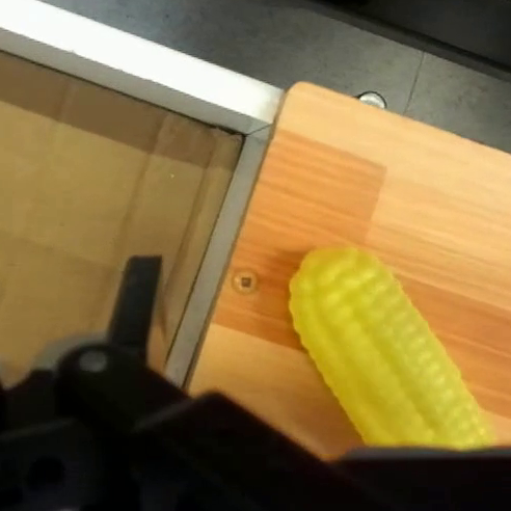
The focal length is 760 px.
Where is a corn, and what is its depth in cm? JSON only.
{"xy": [391, 374], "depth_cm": 20.9}
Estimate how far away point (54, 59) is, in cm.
27.7
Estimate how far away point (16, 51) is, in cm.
28.8
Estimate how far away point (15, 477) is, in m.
0.112
